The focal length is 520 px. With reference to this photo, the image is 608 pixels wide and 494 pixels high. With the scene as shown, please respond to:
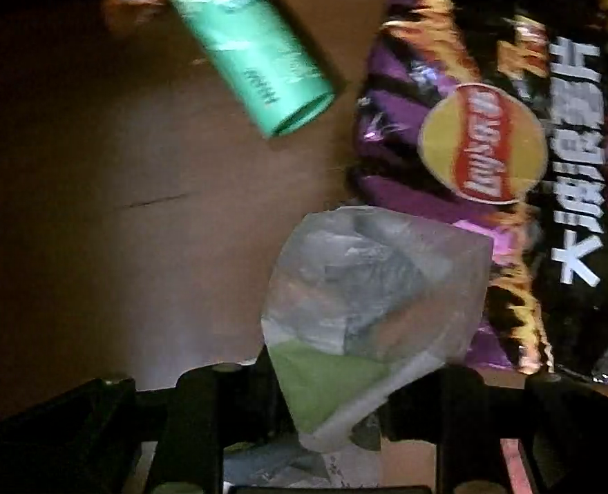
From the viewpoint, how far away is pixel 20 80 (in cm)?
28.6

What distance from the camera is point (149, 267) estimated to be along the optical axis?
0.300 metres

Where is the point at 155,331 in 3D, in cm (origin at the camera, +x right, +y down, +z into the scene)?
(-9.0, 5.2, 30.3)

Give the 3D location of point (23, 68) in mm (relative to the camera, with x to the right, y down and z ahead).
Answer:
(-183, -113, 285)

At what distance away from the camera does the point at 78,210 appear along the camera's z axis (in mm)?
294

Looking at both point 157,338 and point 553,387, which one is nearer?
point 553,387

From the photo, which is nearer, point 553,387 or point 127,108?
point 553,387

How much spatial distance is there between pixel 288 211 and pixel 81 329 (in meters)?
0.149

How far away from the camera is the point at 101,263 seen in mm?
298

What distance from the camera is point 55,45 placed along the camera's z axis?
28.7 cm

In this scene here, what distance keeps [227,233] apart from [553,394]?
0.785 feet

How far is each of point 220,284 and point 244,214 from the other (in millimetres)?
44

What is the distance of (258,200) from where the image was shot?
303 millimetres

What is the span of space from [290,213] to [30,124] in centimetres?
17.6

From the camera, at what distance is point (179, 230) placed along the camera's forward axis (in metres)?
0.300

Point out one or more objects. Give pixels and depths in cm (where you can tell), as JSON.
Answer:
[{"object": "green cylindrical can", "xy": [241, 35]}, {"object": "brown wooden floor", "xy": [24, 186], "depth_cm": 29.0}]

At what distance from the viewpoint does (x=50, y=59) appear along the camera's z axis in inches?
11.30
